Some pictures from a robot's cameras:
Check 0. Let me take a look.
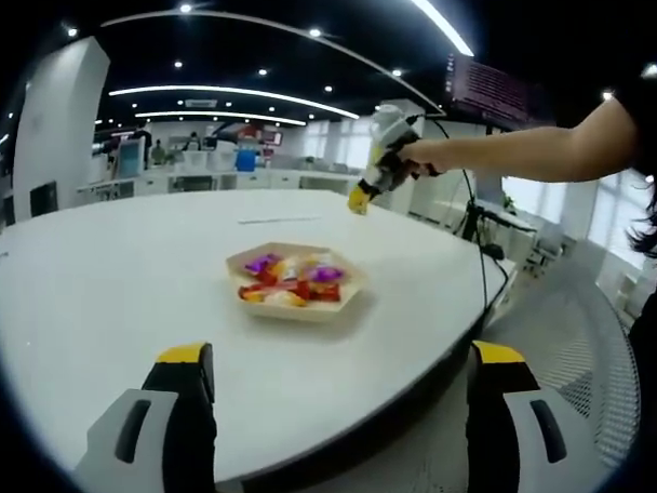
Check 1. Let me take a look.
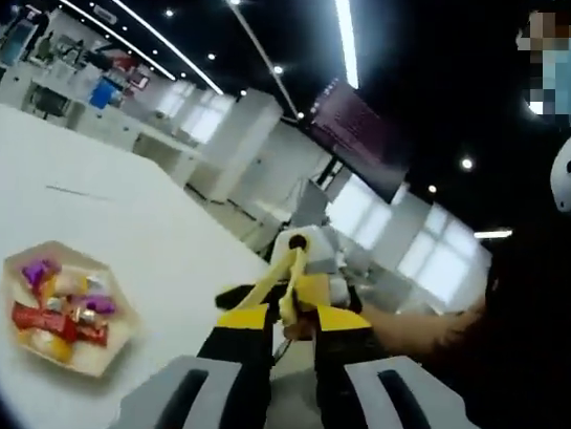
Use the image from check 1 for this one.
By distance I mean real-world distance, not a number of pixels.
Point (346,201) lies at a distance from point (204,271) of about 422.3 cm.
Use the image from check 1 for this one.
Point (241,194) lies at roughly 496.7 cm from the camera.
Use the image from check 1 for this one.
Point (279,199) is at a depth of 474.0 cm.
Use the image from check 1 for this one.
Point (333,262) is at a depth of 25.4 cm.
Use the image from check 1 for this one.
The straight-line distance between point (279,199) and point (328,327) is 466.8 cm.
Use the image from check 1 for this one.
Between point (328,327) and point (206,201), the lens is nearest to point (328,327).
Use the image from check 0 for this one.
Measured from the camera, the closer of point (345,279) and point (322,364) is point (322,364).
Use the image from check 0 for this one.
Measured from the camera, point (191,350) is 8.1 cm away.
